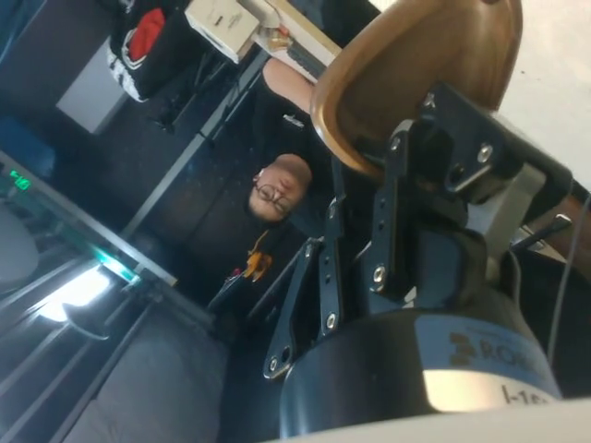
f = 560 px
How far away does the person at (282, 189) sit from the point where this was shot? 195 cm
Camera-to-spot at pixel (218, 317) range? 506 cm
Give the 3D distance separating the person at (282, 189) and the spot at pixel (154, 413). 228 cm
